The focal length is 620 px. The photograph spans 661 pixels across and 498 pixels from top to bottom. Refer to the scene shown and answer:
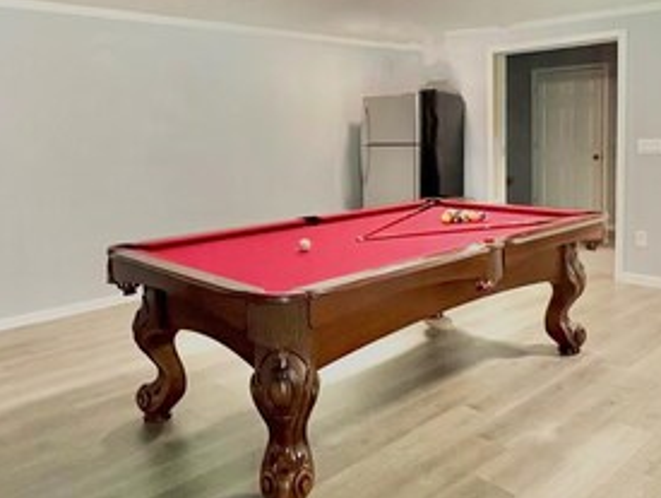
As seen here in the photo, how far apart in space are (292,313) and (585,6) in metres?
3.80

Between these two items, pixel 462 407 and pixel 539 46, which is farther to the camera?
pixel 539 46

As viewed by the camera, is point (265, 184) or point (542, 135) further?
point (542, 135)

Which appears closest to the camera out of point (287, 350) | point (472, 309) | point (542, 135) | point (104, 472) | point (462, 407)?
point (287, 350)

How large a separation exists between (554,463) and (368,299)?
0.93m

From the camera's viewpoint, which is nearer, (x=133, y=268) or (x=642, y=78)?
(x=133, y=268)

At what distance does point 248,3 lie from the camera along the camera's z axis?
4062 mm

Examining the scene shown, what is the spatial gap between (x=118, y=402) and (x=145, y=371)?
0.40 m

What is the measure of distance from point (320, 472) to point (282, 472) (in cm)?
29

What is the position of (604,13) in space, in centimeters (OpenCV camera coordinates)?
(216, -187, 463)

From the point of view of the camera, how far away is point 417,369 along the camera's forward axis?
3269mm

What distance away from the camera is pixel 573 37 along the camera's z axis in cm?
487

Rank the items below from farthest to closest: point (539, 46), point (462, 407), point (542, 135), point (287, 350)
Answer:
point (542, 135) > point (539, 46) > point (462, 407) > point (287, 350)

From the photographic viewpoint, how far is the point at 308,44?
17.7 ft

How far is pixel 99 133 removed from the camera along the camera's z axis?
14.1 feet

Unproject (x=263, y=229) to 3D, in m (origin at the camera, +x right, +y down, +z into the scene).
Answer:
(-0.34, -0.12, 3.19)

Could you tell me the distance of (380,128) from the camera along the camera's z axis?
5620 mm

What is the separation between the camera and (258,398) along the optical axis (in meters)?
2.08

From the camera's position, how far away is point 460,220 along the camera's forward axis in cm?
341

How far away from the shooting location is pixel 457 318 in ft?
13.5

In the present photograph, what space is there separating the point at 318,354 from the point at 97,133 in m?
2.91

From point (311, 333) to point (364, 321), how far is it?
1.14ft

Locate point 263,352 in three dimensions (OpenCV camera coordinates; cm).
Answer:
(-22, 32, 205)
